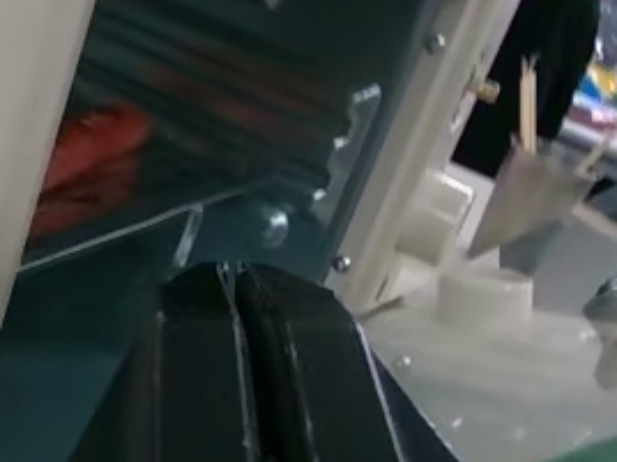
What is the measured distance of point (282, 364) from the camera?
7.1 centimetres

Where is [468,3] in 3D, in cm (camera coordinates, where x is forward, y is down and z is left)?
(34.4, -8.3, -5.7)

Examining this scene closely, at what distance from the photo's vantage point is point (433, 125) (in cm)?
37.3

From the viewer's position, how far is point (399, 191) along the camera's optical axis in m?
0.39

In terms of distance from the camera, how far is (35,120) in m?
0.10

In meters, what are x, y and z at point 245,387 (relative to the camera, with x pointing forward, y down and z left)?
(0.068, 0.012, 0.005)

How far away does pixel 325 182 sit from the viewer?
39.3 cm

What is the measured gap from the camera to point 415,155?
37.8 cm

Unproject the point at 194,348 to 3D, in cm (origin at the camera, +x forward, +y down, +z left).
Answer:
(7.1, 0.9, 0.9)

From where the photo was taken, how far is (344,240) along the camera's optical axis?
0.40 metres

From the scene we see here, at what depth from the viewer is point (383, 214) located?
1.285 feet

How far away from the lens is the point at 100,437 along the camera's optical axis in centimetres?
6.6
